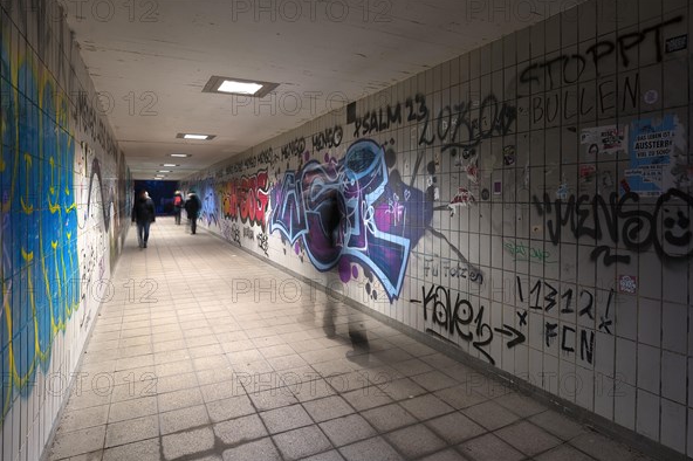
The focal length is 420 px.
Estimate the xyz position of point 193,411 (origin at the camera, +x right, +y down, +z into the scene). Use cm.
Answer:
(-121, 144, 332)

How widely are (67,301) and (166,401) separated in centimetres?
117

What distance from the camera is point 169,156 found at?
1368cm

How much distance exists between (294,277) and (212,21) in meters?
5.90

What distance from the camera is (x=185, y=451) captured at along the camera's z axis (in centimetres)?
280

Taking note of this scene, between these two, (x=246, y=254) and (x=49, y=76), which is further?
(x=246, y=254)

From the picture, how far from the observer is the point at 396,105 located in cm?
525

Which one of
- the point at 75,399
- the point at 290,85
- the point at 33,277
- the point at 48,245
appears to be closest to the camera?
the point at 33,277

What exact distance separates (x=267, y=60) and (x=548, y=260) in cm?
340

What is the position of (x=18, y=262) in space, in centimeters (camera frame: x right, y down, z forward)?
(-167, 16, 213)

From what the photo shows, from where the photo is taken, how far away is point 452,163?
4.33 metres

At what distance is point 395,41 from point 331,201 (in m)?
3.39

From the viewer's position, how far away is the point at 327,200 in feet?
23.5

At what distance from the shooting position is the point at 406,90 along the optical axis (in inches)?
198

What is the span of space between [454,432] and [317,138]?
5.58m

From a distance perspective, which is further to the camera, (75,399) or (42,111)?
(75,399)

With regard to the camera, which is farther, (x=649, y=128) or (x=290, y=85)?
(x=290, y=85)

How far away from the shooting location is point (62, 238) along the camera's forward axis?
3.31 metres

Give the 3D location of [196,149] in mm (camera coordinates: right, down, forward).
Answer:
(-4225, -2287, 11728)

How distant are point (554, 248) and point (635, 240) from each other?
60cm

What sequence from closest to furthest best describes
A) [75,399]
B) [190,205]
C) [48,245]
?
[48,245] → [75,399] → [190,205]

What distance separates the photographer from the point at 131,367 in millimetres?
4149

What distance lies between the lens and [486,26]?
11.6 feet
